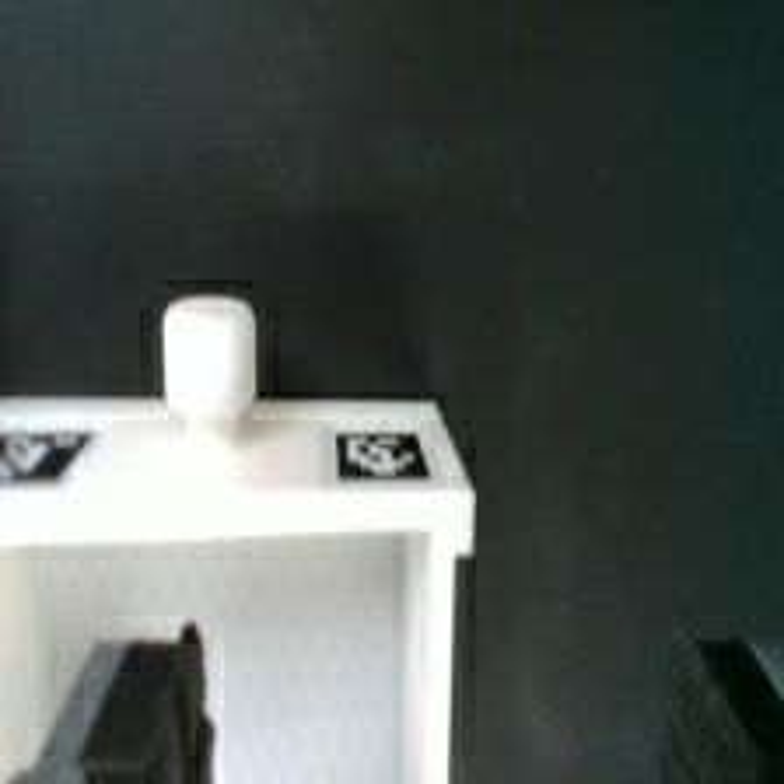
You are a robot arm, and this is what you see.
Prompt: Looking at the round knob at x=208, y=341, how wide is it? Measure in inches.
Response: 0.7 in.

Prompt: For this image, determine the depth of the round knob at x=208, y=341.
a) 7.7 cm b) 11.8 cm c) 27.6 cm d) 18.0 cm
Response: b

